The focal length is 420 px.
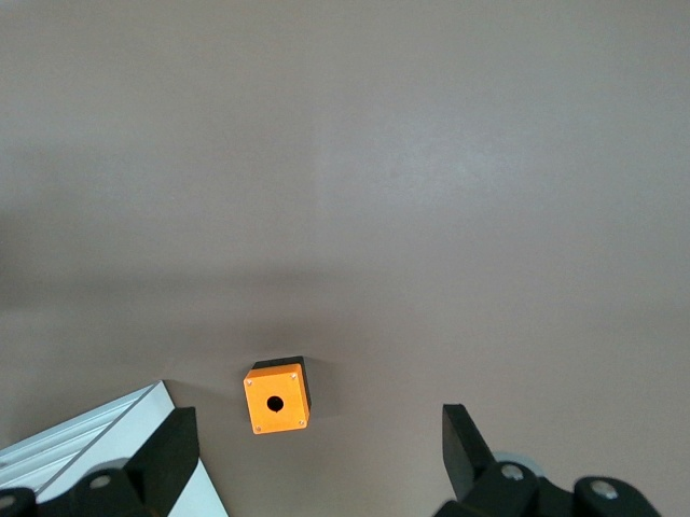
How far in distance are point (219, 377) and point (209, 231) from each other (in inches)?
8.46

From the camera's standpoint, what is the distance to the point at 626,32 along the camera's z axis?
534 mm

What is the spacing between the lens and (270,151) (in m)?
0.57

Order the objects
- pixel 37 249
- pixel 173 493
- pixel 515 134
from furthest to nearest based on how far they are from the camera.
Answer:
pixel 37 249 → pixel 515 134 → pixel 173 493

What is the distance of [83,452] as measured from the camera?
0.42m

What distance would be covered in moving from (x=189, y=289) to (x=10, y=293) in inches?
10.50

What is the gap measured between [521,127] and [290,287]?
1.249 feet

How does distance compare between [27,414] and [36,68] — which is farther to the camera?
[27,414]

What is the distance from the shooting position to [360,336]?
1.954ft

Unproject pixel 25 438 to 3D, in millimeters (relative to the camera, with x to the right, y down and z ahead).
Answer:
(-489, 272, 628)

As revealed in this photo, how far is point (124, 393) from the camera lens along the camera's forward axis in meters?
0.62

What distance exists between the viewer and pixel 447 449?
0.14 m

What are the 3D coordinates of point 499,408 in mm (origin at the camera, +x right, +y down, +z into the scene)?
(221, 216, 602)

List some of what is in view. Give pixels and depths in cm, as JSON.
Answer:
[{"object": "orange box", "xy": [276, 399], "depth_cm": 56.1}]

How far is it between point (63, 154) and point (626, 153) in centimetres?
77.1

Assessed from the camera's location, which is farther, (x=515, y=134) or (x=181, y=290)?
(x=181, y=290)

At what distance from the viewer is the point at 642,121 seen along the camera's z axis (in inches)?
21.53

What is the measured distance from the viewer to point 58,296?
60.3 centimetres
